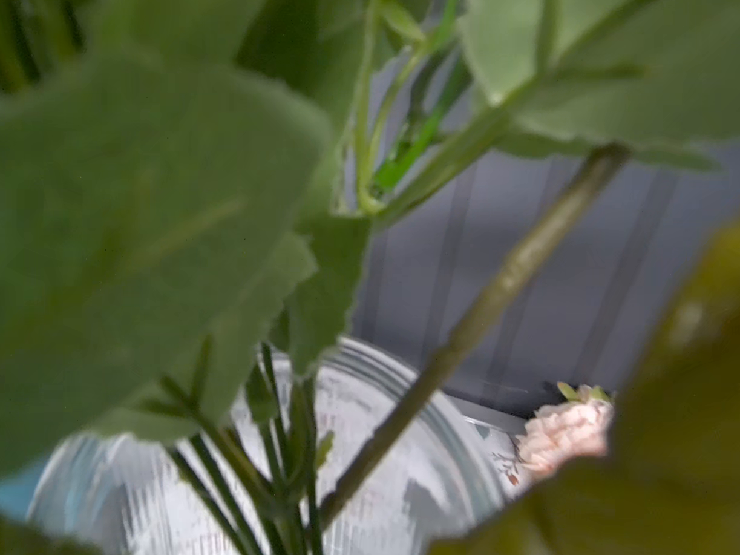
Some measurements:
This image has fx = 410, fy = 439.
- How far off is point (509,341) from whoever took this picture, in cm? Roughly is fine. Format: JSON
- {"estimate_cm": 37}
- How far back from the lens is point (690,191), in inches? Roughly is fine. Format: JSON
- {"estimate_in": 12}
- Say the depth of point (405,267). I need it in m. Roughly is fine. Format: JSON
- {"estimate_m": 0.37}
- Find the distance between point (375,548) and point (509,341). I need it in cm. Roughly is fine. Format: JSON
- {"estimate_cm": 20}
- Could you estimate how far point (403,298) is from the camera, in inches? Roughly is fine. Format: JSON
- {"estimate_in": 15}
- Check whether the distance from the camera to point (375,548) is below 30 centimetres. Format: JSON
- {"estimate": true}
